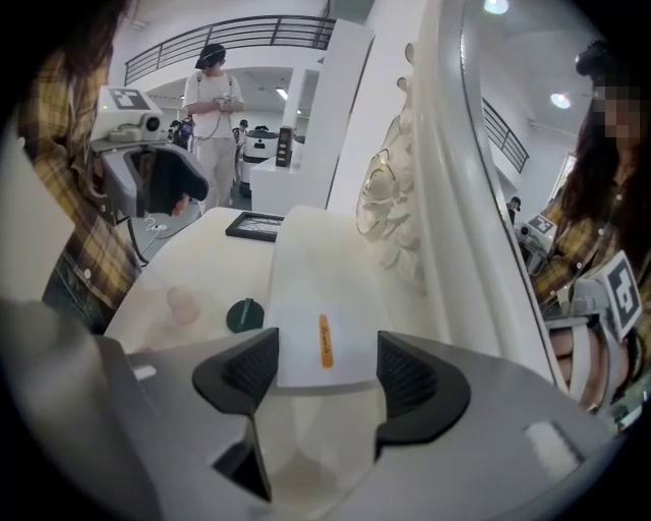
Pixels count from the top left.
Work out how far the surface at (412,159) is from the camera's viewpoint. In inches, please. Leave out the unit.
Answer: 5.1
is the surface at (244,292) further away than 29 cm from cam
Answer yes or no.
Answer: No
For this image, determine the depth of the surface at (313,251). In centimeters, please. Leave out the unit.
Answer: 21.0
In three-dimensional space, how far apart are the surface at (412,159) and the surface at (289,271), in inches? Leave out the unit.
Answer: 7.1
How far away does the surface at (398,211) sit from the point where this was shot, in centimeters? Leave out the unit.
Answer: 15.9
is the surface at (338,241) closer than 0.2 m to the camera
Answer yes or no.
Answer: No
